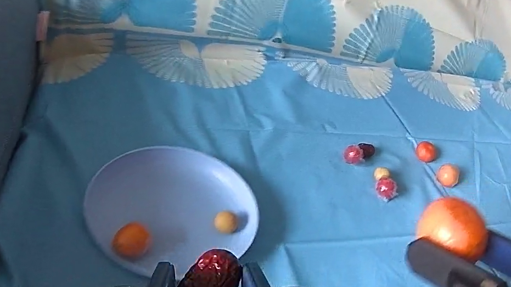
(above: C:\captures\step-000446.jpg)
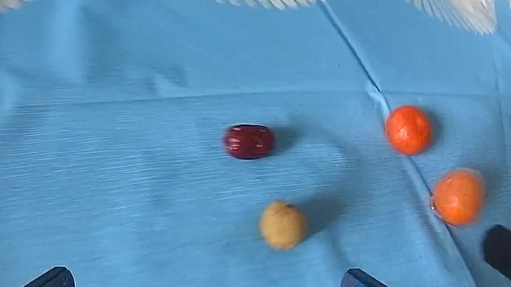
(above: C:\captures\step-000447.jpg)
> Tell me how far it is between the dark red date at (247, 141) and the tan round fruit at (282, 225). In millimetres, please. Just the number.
59
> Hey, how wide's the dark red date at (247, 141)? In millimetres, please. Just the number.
22
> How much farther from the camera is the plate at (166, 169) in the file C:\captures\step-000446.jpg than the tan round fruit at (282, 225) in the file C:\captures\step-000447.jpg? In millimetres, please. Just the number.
310
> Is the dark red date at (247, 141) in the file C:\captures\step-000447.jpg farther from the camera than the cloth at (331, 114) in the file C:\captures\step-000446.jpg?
no
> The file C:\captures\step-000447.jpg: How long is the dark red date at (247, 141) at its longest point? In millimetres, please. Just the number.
33
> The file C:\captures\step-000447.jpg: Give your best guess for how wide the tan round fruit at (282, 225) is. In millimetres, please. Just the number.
27
